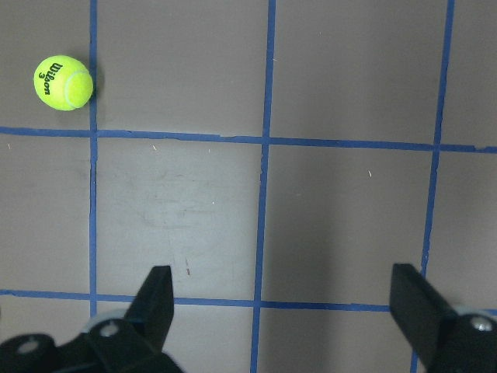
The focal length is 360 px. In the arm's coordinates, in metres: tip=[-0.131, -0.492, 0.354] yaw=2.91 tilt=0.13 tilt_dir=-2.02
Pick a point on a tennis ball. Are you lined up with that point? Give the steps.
Tennis ball: at (63, 81)
Spot straight below the gripper: (262, 192)
Error right in the picture ≈ -0.242 m
Error up in the picture ≈ 0.144 m
Picture right, in the arm's axes = (cos(yaw), sin(yaw)) = (cos(2.91), sin(2.91)) = (-0.973, 0.230)
Picture up, in the arm's axes = (-sin(yaw), cos(yaw)) = (-0.230, -0.973)
Move = error right * picture right + error up * picture up = -0.242 * (-0.973, 0.230) + 0.144 * (-0.230, -0.973) = (0.202, -0.196) m
New position = tip + move = (-0.131, -0.492) + (0.202, -0.196) = (0.071, -0.688) m
Distance to move = sqrt(0.202^2 + (-0.196)^2) = 0.281 m
Lined up (within 0.02 m)? 0.281 >= 0.02, so no
